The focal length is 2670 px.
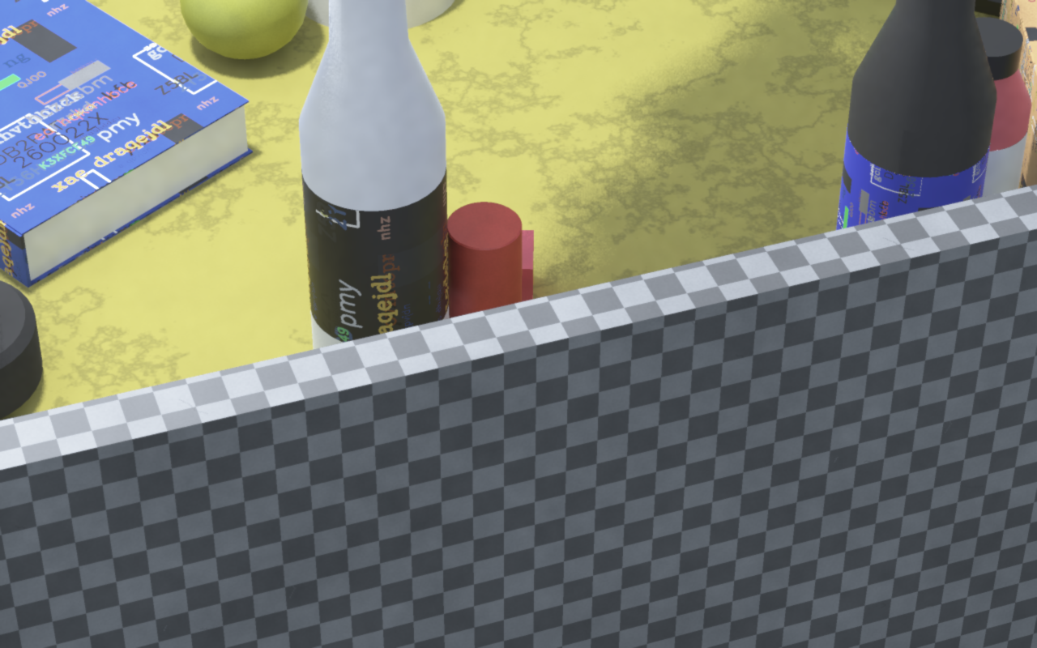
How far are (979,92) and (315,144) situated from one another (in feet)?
0.889

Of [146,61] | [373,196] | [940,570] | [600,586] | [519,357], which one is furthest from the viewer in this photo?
[146,61]

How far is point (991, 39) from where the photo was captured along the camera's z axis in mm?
1178

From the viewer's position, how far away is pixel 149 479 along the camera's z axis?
30.76 inches

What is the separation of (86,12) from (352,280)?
300mm

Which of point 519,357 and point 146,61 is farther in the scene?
point 146,61

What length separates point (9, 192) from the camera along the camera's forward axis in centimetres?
122.6

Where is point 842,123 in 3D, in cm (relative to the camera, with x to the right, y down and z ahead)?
(16.0, -9.9, 131.9)

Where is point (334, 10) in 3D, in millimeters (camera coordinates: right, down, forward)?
(-72, -123, 1045)

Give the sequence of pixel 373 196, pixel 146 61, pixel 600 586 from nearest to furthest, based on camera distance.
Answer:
pixel 600 586 → pixel 373 196 → pixel 146 61

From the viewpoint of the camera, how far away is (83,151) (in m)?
1.248

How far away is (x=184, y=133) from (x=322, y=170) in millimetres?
198

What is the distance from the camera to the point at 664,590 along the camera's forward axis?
89.4 centimetres

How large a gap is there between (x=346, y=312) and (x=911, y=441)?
31.5cm

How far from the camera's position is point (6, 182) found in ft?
4.039

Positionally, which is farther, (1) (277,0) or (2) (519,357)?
(1) (277,0)

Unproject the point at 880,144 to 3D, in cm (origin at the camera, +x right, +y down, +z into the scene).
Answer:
(14.9, -7.4, 110.0)

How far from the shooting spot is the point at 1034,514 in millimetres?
936

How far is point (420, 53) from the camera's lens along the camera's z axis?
1362 mm

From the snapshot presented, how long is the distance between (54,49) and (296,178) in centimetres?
14.0

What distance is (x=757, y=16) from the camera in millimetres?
1387

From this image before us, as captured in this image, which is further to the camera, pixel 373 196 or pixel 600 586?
pixel 373 196

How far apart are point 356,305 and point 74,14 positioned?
0.984 ft
